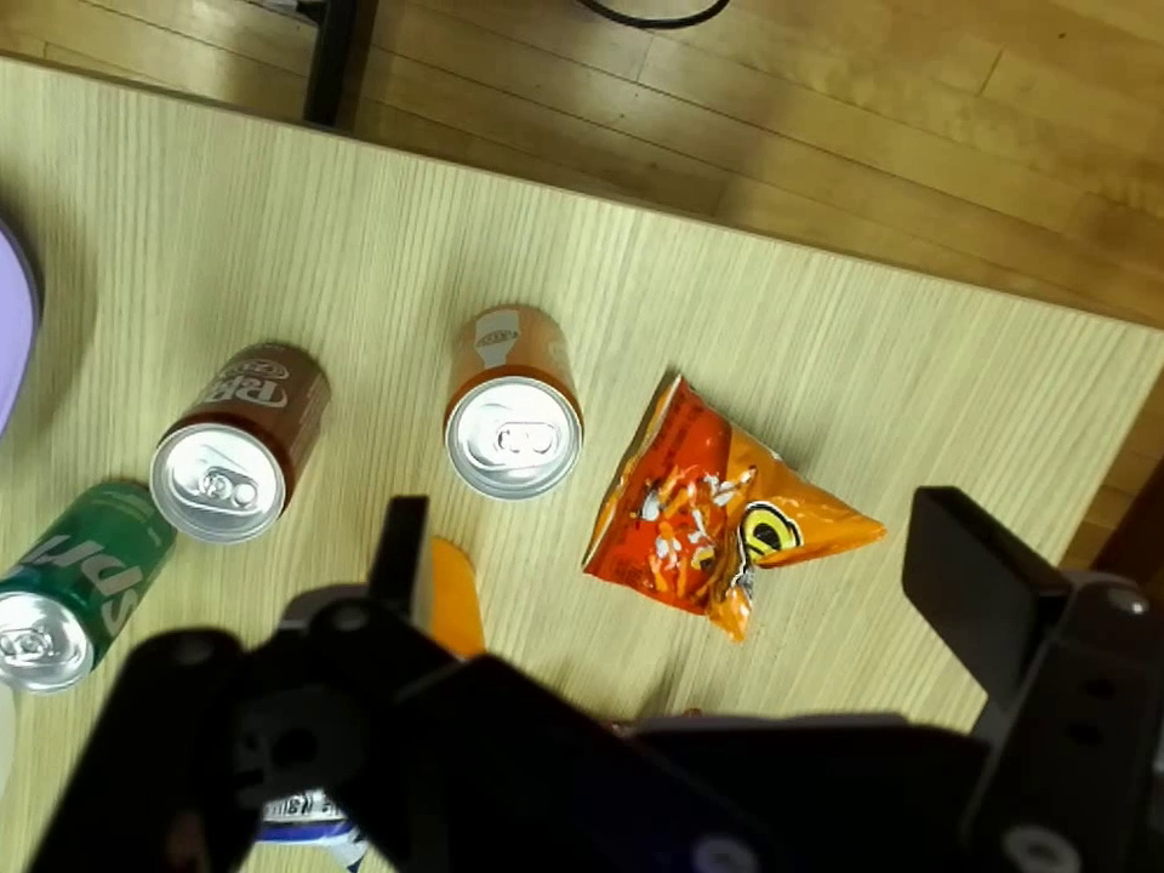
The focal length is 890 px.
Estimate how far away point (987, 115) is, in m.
1.037
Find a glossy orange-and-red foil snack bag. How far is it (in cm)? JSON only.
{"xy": [691, 523], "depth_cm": 43.5}
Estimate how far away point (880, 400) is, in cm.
45.0
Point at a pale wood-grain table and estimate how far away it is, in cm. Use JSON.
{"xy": [933, 388], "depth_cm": 44.7}
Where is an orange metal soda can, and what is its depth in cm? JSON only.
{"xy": [511, 399], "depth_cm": 34.0}
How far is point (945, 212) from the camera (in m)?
1.081
